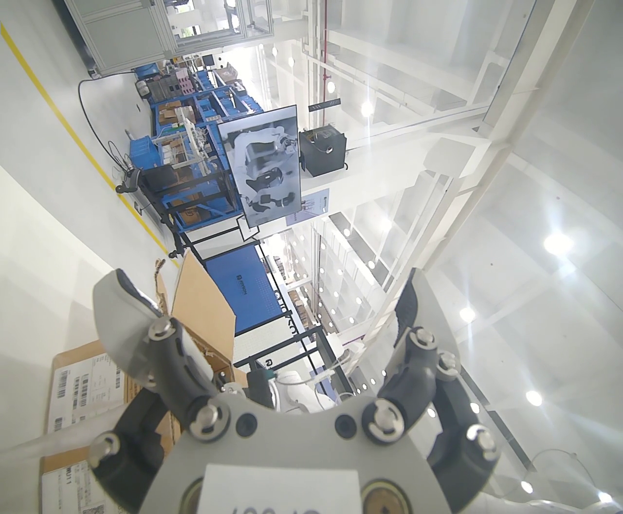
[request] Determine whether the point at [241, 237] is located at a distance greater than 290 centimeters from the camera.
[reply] yes
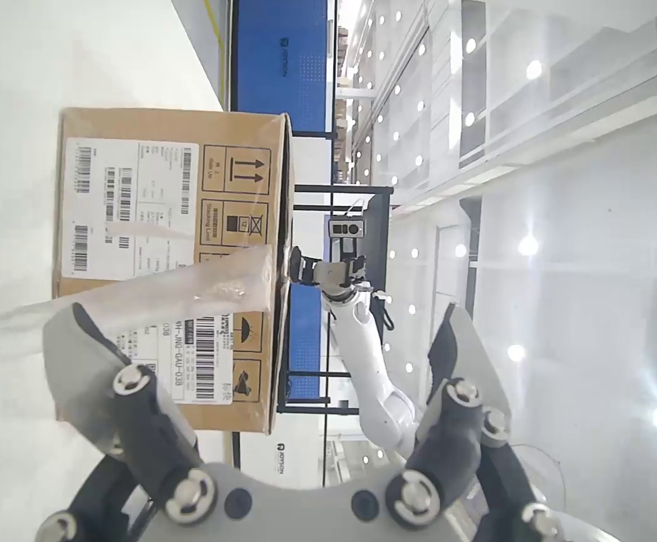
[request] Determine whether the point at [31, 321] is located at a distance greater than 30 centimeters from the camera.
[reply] no
